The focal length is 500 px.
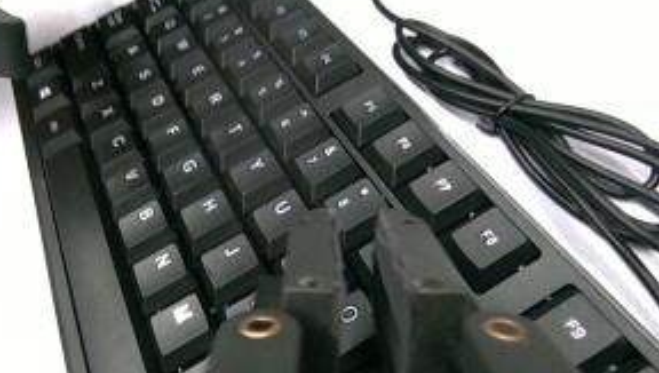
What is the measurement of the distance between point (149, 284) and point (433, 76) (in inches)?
4.64

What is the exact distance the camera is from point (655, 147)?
144mm

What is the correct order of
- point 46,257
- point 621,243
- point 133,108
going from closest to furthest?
point 621,243 → point 46,257 → point 133,108

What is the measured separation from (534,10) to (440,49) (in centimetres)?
4.6

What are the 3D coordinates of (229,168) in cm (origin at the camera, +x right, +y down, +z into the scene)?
(-3.2, -0.6, 15.7)

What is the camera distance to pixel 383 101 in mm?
158

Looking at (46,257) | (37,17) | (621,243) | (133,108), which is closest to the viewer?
(621,243)

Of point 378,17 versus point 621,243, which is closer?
point 621,243

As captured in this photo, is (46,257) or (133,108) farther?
(133,108)

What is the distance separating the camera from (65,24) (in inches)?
10.34

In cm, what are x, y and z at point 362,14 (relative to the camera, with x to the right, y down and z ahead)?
(1.4, -7.5, 22.3)

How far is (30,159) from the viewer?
0.607 ft

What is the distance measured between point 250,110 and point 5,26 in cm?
7.5

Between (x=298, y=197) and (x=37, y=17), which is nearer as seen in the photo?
(x=298, y=197)

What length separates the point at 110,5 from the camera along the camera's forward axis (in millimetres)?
264

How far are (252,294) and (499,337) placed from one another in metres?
0.08

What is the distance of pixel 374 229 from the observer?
0.418 ft

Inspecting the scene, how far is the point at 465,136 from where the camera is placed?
0.17 m

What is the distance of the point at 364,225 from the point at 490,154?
0.06 m

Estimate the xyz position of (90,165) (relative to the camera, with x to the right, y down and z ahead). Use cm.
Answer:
(-8.6, -0.7, 17.5)

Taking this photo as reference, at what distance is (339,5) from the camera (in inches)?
9.03

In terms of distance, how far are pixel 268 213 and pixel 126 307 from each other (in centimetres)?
4.8

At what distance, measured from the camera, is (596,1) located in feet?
0.66
